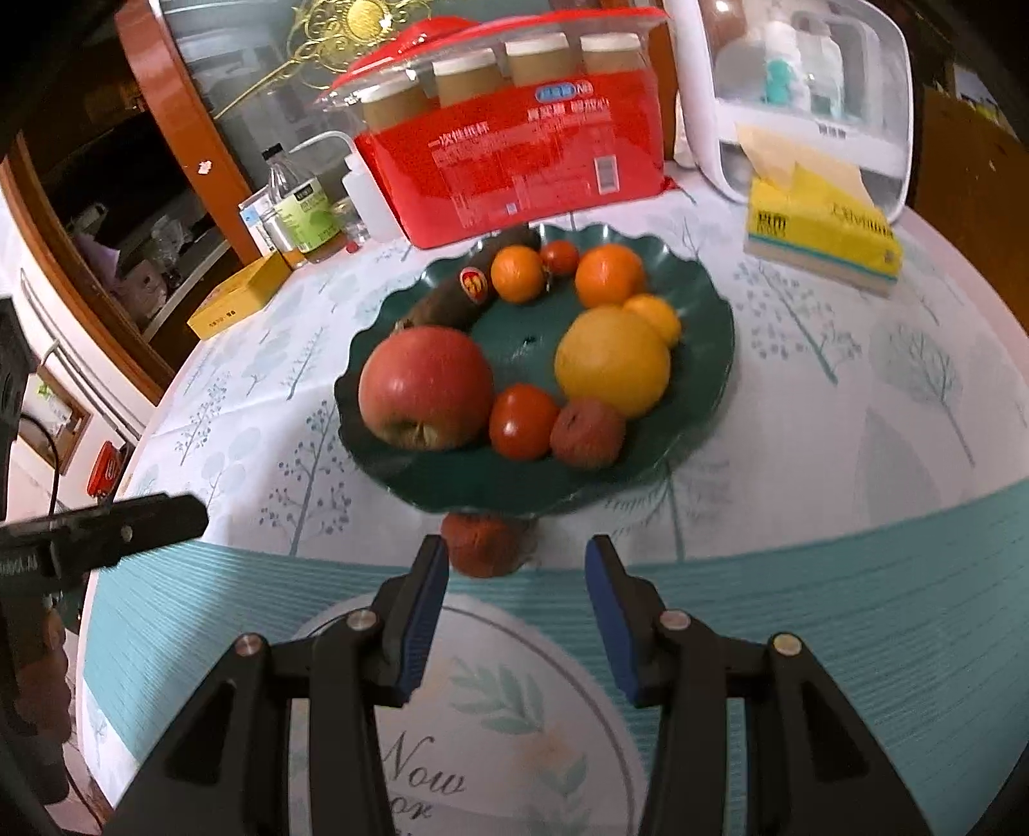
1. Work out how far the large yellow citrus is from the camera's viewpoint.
0.158 metres.
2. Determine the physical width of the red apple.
0.063 metres.
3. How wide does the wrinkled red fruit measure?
0.029 metres.
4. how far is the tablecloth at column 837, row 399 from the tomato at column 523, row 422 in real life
0.175 metres.
